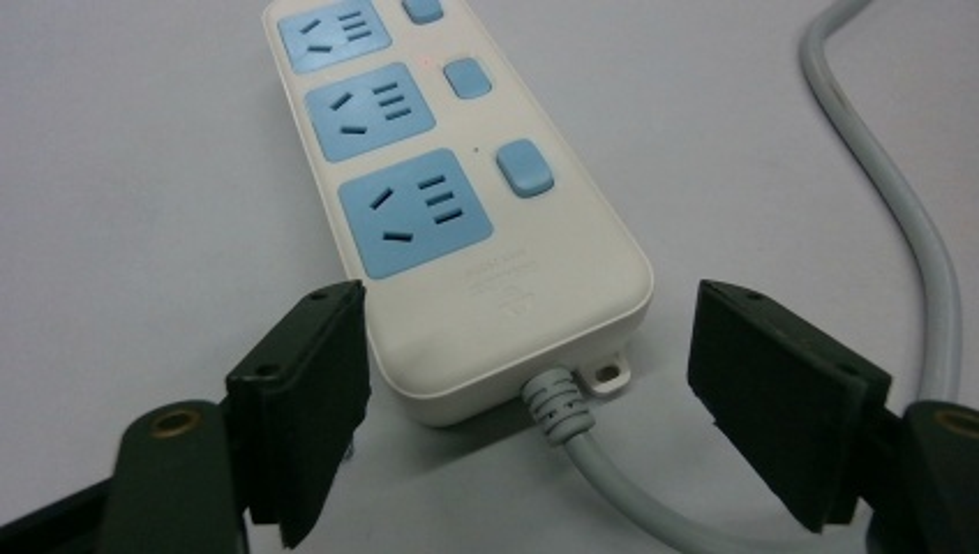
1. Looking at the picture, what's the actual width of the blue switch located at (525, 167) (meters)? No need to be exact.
about 0.01 meters
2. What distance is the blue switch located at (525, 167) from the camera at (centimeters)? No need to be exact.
about 14 centimeters
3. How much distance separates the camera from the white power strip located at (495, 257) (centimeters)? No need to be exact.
about 13 centimeters
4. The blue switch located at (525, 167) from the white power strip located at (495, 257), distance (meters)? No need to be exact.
about 0.03 meters
